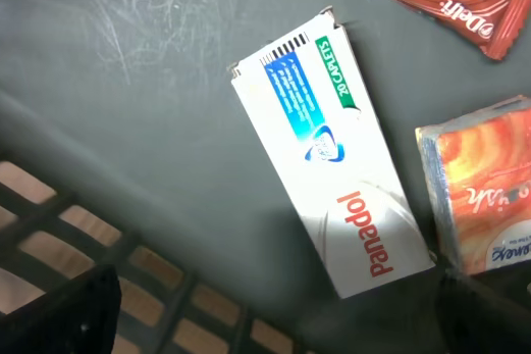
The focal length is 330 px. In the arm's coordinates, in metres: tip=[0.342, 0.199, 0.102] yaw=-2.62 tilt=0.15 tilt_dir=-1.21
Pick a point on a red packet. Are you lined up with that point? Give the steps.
Red packet: pixel (487, 15)
Going straight down, the gripper lands at: (279, 187)
Error right in the image ≈ 0.083 m
Error up in the image ≈ 0.080 m
Image right, in the arm's axes = (cos(yaw), sin(yaw)) = (cos(-2.62), sin(-2.62)) = (-0.867, -0.498)
Image up, in the arm's axes = (-sin(yaw), cos(yaw)) = (0.498, -0.867)
Move = error right × image right + error up × image up = 0.083 × (-0.867, -0.498) + 0.080 × (0.498, -0.867) = (-0.032, -0.111) m
New position = tip + move = (0.342, 0.199) + (-0.032, -0.111) = (0.310, 0.088) m
Length of the move = √((-0.032)² + (-0.111)²) = 0.116 m
Lined up (within 0.02 m)? 0.116 ≥ 0.02, so no
